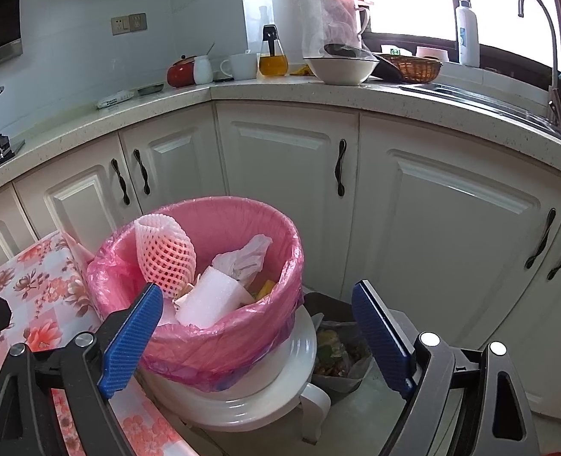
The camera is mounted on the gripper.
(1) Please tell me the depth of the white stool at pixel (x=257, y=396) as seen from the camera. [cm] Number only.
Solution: 32.6
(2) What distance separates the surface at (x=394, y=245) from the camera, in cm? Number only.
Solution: 54.1
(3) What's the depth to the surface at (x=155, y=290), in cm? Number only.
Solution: 10.9
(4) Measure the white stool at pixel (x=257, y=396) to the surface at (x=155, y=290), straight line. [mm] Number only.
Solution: 306
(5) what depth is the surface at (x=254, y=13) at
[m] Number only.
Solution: 0.713
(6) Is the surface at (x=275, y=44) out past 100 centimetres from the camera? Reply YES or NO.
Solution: NO.
